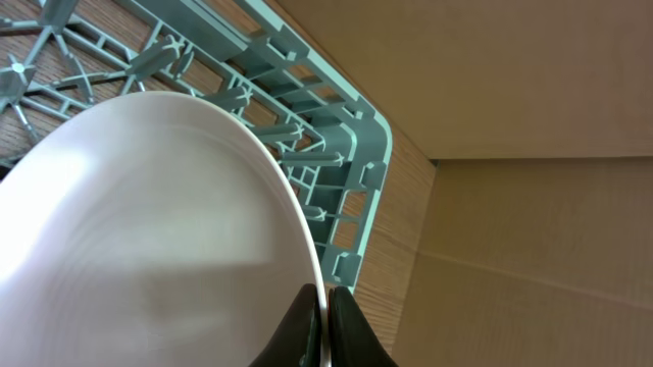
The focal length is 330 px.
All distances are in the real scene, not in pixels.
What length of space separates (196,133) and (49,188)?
6.9 centimetres

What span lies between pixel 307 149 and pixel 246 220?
9.75 inches

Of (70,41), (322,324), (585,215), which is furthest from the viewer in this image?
(585,215)

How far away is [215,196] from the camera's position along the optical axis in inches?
4.88

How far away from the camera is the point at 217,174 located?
0.123 meters

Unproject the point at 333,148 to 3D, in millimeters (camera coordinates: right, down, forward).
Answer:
(11, -37, 372)

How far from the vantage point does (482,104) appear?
1.347 ft

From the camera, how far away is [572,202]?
466mm

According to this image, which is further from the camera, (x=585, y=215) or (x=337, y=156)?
(x=585, y=215)

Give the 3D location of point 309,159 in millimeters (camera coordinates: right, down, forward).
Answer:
(-14, -22, 328)

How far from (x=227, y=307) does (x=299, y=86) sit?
222 millimetres

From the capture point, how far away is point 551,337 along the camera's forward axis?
0.426 m

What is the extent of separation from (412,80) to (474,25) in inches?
4.25

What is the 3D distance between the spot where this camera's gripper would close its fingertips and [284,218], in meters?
0.031

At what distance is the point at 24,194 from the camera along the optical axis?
13.2cm

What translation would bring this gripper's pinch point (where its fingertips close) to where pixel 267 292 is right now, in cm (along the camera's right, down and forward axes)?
(-1.9, 0.3, 2.0)

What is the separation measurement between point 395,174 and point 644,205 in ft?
1.032

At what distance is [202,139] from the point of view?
0.123 meters

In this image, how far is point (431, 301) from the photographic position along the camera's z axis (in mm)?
539

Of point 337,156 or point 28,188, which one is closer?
point 28,188

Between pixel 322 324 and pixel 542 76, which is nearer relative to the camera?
pixel 322 324

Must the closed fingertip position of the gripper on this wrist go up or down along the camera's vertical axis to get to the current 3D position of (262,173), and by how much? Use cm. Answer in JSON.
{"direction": "up", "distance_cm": 3.8}

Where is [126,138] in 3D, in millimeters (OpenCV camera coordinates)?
(-80, -18, 133)

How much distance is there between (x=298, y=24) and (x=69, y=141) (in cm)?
30.3

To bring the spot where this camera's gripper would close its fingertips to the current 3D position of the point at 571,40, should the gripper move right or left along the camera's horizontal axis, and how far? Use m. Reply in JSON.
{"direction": "right", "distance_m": 0.218}

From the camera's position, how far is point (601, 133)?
39.2 cm

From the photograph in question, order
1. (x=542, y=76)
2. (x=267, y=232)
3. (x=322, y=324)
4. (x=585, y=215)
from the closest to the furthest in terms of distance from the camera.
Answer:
(x=322, y=324), (x=267, y=232), (x=542, y=76), (x=585, y=215)
